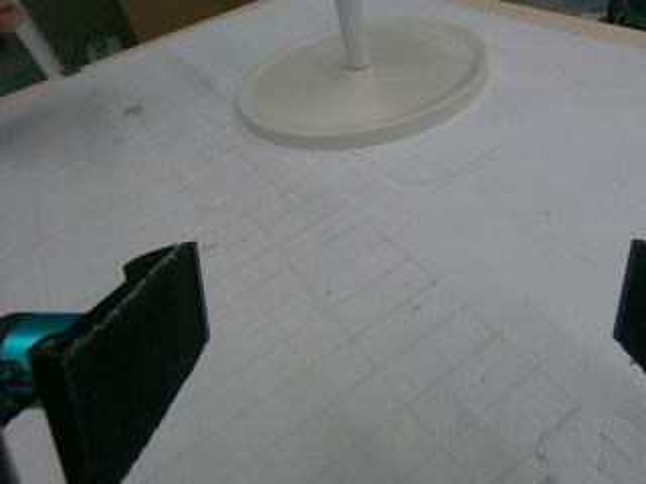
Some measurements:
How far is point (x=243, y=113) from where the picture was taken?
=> Along the camera's viewing axis, point (x=243, y=113) is 351 mm out.
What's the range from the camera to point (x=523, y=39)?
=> Relative to the camera, point (x=523, y=39) sits at a depth of 361 mm.
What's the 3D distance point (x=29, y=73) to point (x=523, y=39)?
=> The real-world distance between point (x=29, y=73) and point (x=523, y=39) is approximately 2393 mm.
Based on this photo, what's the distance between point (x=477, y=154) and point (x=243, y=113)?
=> The distance from point (x=477, y=154) to point (x=243, y=113) is 186 mm.
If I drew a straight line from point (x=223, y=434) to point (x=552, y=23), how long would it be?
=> Point (x=223, y=434) and point (x=552, y=23) sit about 415 mm from each other.
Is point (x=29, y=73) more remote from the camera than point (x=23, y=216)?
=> Yep.
